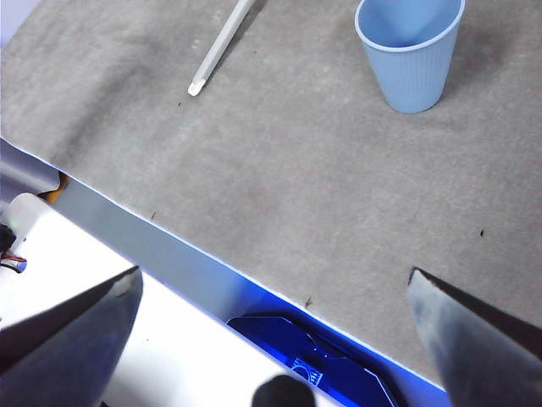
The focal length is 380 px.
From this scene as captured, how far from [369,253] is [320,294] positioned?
0.059 m

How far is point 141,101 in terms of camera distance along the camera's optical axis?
21.17 inches

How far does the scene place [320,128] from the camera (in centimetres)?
42.1

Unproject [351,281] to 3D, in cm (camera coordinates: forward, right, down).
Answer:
(35.0, 6.8, 7.3)

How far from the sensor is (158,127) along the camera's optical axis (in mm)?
508

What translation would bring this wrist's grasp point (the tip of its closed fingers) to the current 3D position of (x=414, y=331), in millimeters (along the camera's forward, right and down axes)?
(184, 113, 81)

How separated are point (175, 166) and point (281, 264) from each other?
0.193 meters

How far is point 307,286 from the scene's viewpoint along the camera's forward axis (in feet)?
1.189

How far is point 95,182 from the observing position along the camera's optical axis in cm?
51.0

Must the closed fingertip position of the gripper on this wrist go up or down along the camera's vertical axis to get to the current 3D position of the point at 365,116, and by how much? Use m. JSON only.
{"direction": "up", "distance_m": 0.117}

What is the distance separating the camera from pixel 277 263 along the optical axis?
0.381 metres

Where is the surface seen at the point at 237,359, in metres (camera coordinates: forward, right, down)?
(0.359, -0.038, 0.147)

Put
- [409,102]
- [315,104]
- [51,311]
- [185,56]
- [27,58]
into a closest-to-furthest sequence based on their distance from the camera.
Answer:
1. [51,311]
2. [409,102]
3. [315,104]
4. [185,56]
5. [27,58]

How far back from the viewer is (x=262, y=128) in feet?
1.472

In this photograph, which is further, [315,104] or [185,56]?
[185,56]

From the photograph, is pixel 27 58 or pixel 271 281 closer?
pixel 271 281

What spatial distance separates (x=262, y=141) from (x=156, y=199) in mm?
148

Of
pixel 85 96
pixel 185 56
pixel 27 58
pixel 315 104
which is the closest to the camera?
pixel 315 104

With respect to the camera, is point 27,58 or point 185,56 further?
point 27,58

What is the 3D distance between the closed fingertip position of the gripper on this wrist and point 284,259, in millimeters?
248

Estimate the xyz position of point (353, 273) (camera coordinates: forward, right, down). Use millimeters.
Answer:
(352, 70, 66)

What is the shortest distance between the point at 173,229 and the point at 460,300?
0.376 meters

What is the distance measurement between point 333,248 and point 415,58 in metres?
0.179

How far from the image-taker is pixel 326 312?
347 mm

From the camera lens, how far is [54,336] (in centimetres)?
8.5

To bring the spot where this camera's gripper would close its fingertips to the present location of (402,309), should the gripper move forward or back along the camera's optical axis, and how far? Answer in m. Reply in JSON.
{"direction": "forward", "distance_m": 0.193}

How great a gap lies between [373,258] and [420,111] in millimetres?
157
